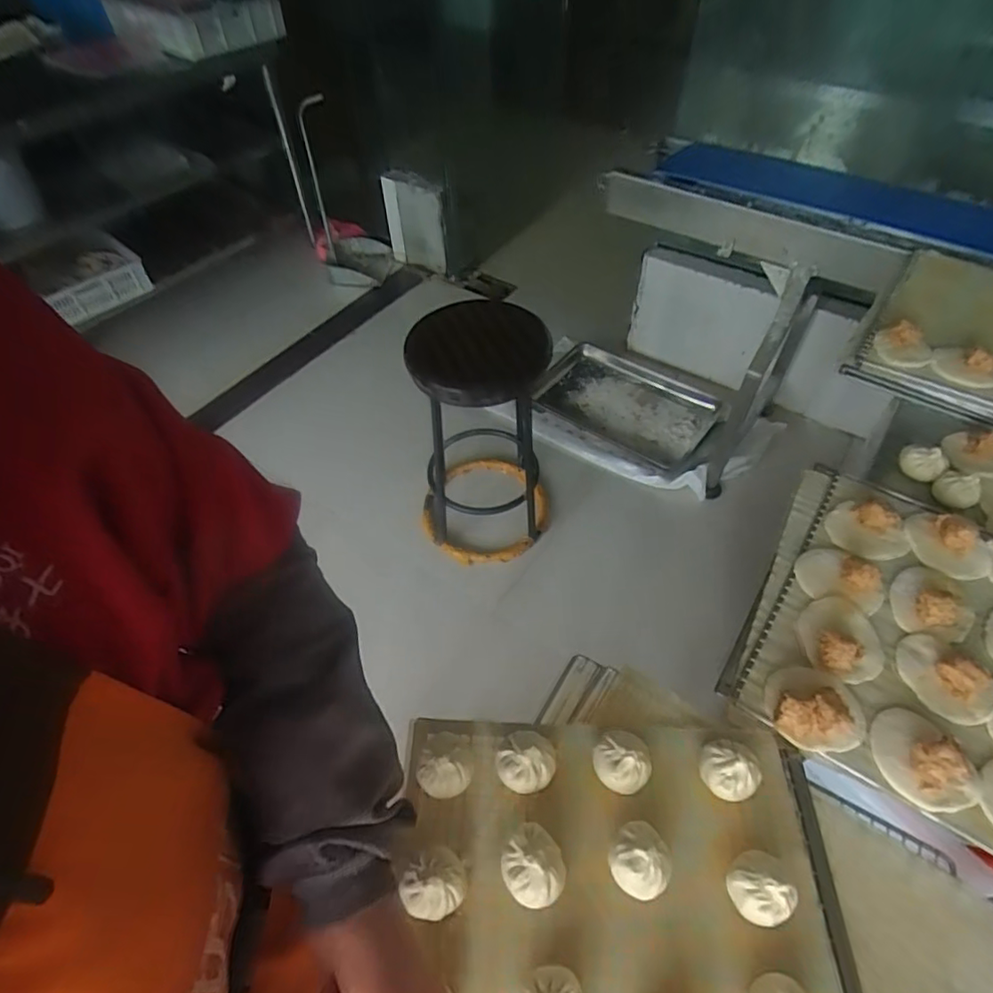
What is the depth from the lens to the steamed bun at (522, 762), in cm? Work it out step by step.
Edge pixels: (525, 729), (525, 794)
Actual size across the view ≈ 6.4 cm
Size in the image = 794 - 729 = 65 px
Focal length ≈ 580 px
Depth = focal length · actual size / size in the image = 580 · 6.4 / 65 = 57.1 cm
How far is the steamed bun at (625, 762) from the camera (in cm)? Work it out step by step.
Edge pixels: (621, 730), (621, 795)
Actual size across the view ≈ 6.4 cm
Size in the image = 795 - 730 = 65 px
Depth = focal length · actual size / size in the image = 580 · 6.4 / 65 = 57.1 cm
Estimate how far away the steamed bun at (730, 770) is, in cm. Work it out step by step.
Edge pixels: (730, 739), (730, 803)
Actual size across the view ≈ 6.1 cm
Size in the image = 803 - 739 = 64 px
Depth = focal length · actual size / size in the image = 580 · 6.1 / 64 = 55.3 cm
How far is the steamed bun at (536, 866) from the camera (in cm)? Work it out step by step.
Edge pixels: (533, 822), (533, 910)
Actual size across the view ≈ 7.7 cm
Size in the image = 910 - 822 = 88 px
Depth = focal length · actual size / size in the image = 580 · 7.7 / 88 = 50.8 cm
